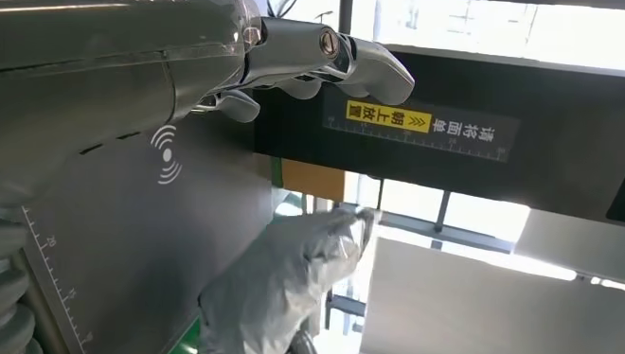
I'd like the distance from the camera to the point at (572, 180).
16.5 inches
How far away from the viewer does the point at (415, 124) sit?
17.5 inches
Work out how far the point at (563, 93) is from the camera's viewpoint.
15.3 inches
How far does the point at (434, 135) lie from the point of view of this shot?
17.5 inches
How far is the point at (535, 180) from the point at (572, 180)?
1.3 inches
